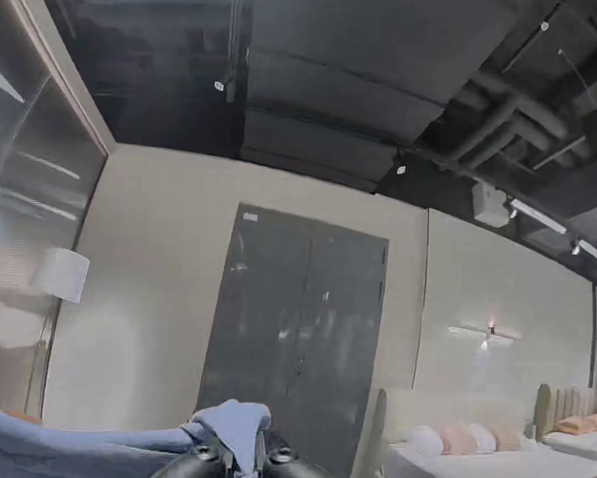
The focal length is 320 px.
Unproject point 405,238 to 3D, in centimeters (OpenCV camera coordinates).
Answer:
(106.9, -3.3, 310.1)

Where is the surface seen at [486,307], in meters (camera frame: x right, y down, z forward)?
(2.077, 0.648, 3.062)

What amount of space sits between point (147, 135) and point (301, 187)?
164.2 cm

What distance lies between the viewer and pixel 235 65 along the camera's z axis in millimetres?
1798

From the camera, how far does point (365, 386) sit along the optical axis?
2556 mm

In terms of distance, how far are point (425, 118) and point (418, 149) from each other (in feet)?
1.12

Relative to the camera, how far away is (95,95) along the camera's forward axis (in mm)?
3019

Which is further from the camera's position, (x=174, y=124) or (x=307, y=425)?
(x=174, y=124)

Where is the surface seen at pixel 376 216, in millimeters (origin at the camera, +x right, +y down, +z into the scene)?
(774, -235, 3108)

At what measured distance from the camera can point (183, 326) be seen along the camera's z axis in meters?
2.37

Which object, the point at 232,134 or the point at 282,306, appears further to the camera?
the point at 232,134

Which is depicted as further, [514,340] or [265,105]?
[514,340]

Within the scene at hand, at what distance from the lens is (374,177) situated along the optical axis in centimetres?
294.4

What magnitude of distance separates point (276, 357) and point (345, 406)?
758 mm

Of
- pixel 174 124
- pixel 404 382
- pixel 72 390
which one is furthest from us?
pixel 174 124

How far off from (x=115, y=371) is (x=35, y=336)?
73.2cm

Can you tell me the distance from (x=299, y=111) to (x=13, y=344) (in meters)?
2.70

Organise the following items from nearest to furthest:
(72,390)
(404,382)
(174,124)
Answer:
(72,390), (404,382), (174,124)

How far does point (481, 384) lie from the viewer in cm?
277.3

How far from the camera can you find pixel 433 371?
2.72 meters

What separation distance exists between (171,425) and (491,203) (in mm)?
3983

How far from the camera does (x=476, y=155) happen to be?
3.19 meters

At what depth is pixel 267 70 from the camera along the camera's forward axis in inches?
76.42
